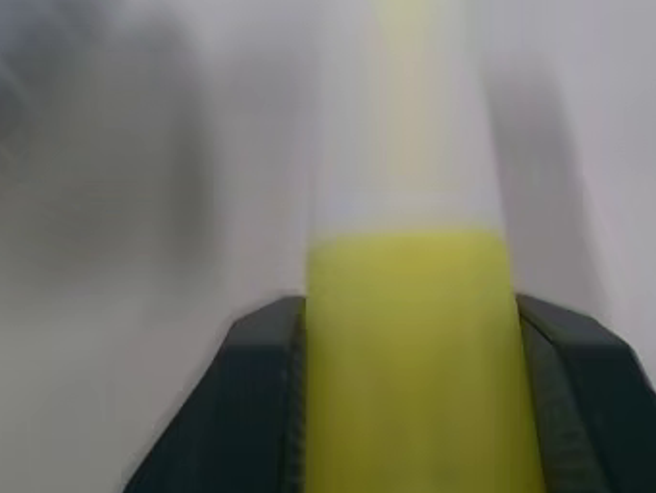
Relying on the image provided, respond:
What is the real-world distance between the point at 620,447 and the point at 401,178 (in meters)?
0.047

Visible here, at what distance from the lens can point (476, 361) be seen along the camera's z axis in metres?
0.082

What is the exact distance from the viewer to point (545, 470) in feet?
0.247

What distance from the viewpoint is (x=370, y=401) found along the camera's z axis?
81 millimetres

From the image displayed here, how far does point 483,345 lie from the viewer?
0.274ft

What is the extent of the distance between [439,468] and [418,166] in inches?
1.60

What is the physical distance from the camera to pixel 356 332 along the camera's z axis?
0.086 m

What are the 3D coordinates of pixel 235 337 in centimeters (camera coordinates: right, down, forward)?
(-1.0, 0.9, 7.8)

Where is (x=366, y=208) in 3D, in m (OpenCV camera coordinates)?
(0.005, -0.005, 0.096)

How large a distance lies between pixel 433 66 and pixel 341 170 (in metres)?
0.024

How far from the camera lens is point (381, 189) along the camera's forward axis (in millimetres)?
98

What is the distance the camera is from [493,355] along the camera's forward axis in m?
0.083

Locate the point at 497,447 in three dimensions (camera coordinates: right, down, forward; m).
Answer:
(0.017, 0.021, 0.077)

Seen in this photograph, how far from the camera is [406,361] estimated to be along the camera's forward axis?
8.3 centimetres

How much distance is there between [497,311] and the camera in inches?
3.40
